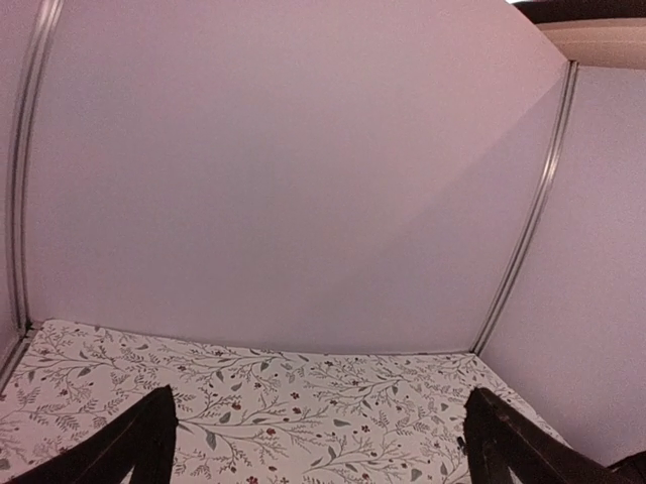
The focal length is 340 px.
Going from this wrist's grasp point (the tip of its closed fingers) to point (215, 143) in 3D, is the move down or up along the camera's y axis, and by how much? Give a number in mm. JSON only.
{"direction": "up", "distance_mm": 210}

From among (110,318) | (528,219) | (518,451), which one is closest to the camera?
(518,451)

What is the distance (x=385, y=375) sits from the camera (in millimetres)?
725

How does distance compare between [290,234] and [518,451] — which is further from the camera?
[290,234]

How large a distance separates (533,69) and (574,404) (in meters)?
0.867

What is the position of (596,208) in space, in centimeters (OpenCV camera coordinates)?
(70.6, -7.5, 68.6)

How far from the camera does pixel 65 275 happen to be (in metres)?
0.524

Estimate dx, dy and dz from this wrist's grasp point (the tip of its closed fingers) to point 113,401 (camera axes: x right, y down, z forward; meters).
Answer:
(-0.320, 0.202, 0.332)

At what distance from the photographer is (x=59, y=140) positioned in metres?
0.451

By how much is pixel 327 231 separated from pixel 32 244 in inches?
22.68

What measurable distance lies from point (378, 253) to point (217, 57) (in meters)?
0.497

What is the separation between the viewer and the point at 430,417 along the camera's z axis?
60.6 cm

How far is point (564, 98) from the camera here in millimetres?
764

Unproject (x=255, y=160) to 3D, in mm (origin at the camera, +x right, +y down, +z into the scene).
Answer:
(-112, -133, 582)

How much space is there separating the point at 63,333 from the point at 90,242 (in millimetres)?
189

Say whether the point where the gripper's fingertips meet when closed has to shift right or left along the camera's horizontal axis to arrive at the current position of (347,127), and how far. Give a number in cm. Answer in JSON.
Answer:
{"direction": "right", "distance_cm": 5.0}

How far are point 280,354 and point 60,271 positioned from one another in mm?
478

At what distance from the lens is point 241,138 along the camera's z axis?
1.842 feet

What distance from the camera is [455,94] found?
2.169ft

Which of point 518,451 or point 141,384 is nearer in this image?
point 518,451

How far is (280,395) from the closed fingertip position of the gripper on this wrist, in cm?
54.2

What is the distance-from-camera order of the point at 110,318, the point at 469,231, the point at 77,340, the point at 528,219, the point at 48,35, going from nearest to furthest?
the point at 48,35 < the point at 77,340 < the point at 110,318 < the point at 469,231 < the point at 528,219

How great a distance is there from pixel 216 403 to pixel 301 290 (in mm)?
284

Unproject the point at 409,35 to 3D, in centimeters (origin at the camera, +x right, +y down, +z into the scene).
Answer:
(17.6, -39.8, 58.5)

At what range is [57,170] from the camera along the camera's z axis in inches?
18.33

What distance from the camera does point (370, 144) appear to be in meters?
0.640

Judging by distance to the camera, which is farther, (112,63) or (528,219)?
(528,219)
